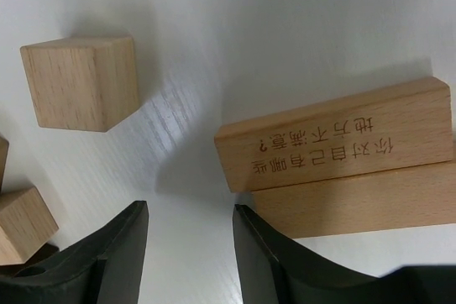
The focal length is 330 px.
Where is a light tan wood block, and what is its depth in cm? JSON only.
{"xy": [393, 127], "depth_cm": 10.4}
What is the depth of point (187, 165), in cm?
14.8
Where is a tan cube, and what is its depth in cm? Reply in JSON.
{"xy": [8, 229], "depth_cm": 16.2}
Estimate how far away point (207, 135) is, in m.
0.139
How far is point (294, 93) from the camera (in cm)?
12.2
